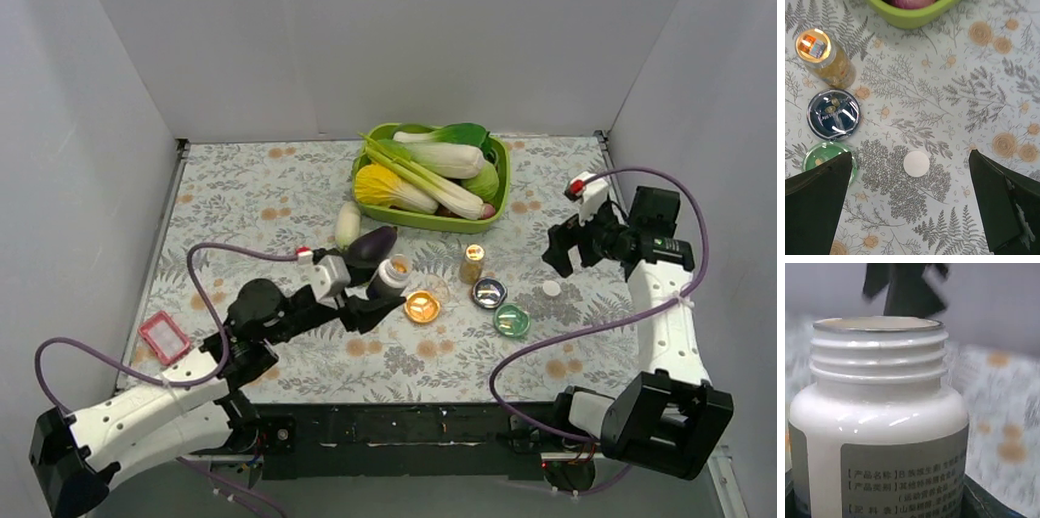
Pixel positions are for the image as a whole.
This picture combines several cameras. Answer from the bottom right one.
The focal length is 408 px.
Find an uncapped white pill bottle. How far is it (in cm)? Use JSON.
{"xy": [877, 510], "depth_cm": 10.0}
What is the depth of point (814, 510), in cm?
10.6
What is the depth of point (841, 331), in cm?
9.4
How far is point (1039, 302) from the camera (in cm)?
67.0
